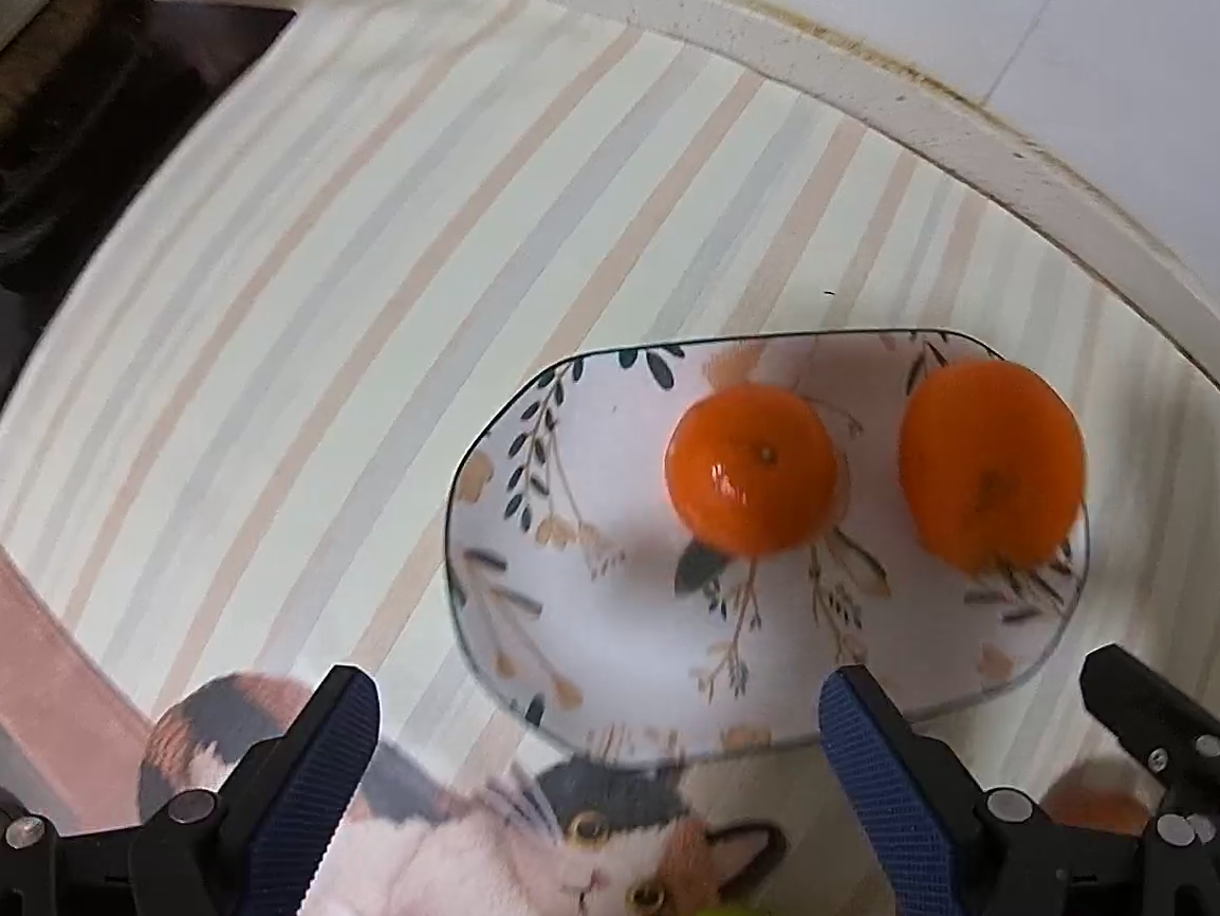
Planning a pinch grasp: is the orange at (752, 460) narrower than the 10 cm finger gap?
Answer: yes
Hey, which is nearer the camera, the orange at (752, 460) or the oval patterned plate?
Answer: The orange is nearer the lens.
